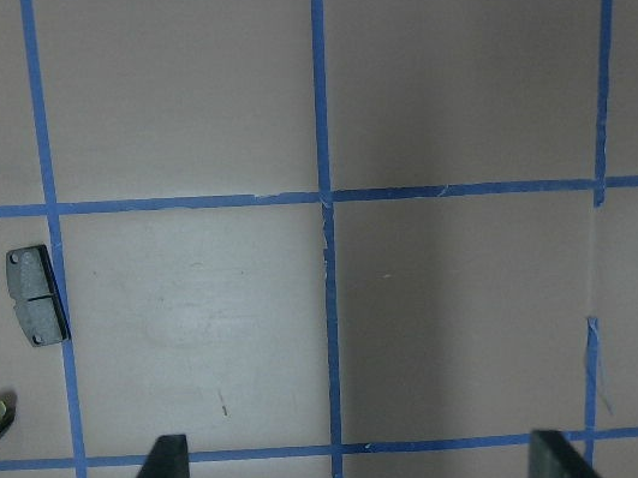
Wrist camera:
Checking: how far is the surface at (548, 378) from my camera right now? Measure in cm. A rough figure will do.
Approximately 52 cm.
dist the surface at (548, 378) to the surface at (197, 345)? Measure in cm. A rough figure will do.
Approximately 33 cm.
What's the distance from my viewpoint to the surface at (155, 107)? Measure in cm. A rough figure will do.
Approximately 47 cm.
does the camera sit more than 20 cm from the surface at (197, 345)
Yes or no?
Yes.
